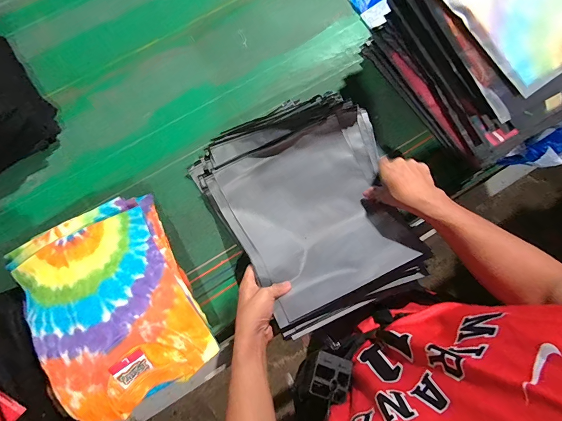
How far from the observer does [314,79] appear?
709mm

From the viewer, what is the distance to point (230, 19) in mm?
752

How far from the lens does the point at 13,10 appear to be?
772 millimetres

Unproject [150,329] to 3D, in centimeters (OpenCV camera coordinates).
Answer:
(-18.9, 17.5, 49.8)

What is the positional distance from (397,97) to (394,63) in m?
0.067

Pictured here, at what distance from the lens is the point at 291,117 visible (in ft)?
2.049

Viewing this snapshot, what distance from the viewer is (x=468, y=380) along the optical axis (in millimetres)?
281

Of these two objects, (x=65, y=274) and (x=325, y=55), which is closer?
(x=65, y=274)

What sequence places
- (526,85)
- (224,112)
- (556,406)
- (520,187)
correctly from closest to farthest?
(556,406) < (526,85) < (224,112) < (520,187)

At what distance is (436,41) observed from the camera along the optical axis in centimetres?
50.7

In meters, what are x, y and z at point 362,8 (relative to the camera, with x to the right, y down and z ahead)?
(0.186, -0.455, 0.729)

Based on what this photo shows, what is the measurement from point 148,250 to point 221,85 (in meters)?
0.397

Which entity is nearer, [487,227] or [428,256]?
[487,227]

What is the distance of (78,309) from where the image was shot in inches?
19.15

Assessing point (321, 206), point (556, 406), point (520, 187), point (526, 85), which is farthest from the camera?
point (520, 187)

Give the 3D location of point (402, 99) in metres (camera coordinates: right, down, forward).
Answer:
(0.253, -0.230, 0.665)

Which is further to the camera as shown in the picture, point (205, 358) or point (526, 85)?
point (205, 358)

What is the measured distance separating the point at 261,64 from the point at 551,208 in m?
1.714

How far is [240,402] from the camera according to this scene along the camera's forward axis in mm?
431

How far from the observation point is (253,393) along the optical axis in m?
0.441

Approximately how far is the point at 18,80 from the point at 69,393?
1.892ft

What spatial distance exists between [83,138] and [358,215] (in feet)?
1.912

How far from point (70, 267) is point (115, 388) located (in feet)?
0.602
